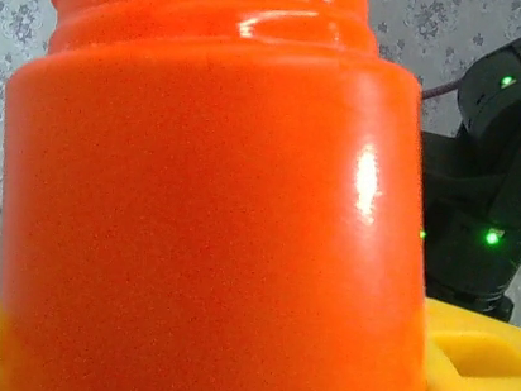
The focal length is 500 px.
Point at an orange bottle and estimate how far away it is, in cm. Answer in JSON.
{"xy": [213, 244], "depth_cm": 4.4}
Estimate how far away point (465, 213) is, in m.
0.262
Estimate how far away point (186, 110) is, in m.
0.043
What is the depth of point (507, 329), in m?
0.068
